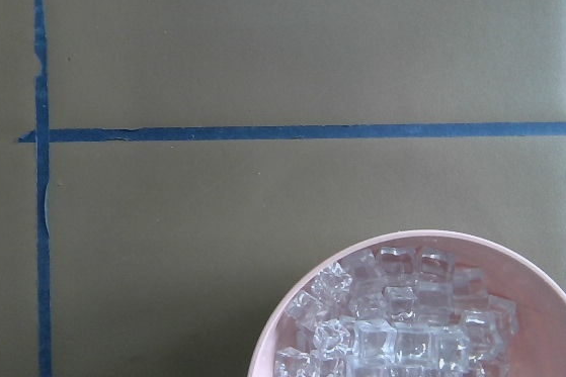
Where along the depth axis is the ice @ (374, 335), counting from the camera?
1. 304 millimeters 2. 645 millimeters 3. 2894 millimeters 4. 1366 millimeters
1
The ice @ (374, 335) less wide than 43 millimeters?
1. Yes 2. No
1
